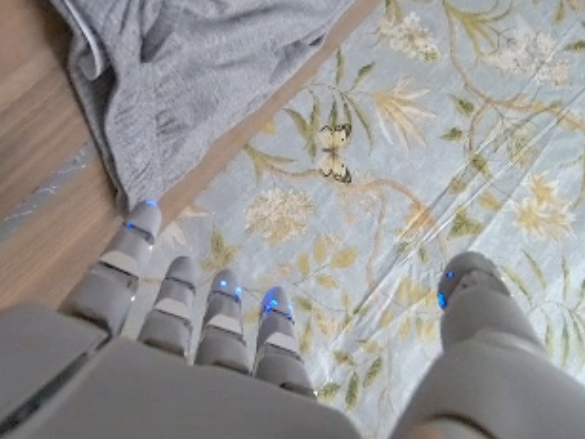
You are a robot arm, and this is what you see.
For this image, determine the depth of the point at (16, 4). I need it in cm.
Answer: 15.8 centimetres
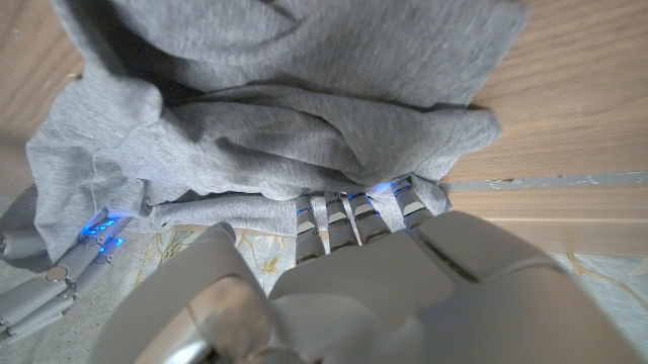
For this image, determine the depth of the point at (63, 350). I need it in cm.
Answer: 67.6 centimetres
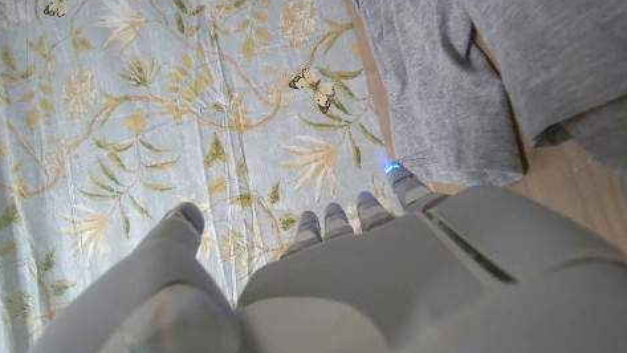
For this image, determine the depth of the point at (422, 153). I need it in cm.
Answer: 31.4 centimetres
